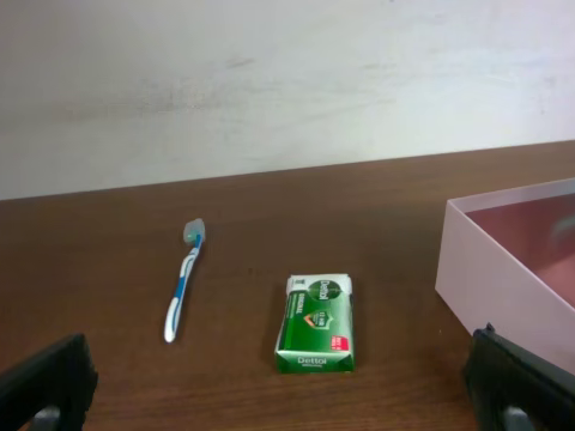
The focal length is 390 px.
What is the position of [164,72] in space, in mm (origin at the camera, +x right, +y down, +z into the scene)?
(-174, -203, 547)

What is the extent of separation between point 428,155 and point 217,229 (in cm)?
35.8

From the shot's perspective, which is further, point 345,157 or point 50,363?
point 345,157

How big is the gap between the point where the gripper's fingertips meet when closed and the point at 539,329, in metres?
0.198

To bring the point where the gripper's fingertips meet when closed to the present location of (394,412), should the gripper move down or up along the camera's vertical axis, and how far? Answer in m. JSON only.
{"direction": "down", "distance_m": 0.096}

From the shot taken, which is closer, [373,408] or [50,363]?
[50,363]

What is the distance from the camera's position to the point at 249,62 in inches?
21.47

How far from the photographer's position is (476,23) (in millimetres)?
531

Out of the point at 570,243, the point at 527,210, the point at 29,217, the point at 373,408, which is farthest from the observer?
the point at 29,217

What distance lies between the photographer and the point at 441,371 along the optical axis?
27.9 cm

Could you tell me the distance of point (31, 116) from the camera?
1.872 feet

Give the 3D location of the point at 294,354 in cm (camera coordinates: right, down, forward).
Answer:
(0.5, 9.9, 27.6)

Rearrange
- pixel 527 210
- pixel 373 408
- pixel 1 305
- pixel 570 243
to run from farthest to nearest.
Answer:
1. pixel 1 305
2. pixel 570 243
3. pixel 527 210
4. pixel 373 408

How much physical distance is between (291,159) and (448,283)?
13.64 inches

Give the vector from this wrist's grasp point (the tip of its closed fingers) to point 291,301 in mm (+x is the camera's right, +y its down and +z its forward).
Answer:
(6, 36, 225)

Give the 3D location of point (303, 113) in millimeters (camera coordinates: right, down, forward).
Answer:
(24, -153, 583)

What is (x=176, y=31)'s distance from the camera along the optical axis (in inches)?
20.57

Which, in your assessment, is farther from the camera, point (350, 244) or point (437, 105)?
point (437, 105)

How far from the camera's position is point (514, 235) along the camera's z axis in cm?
32.7

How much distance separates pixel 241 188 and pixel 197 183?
80 mm

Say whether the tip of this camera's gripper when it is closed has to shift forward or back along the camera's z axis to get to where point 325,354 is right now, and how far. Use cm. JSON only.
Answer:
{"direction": "forward", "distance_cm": 17.8}

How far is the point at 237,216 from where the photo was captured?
50.9cm

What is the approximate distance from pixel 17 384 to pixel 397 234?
40.7 cm

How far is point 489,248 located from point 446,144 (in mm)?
392

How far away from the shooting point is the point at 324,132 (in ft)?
1.966

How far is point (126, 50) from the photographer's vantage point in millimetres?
532

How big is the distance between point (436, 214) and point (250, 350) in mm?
279
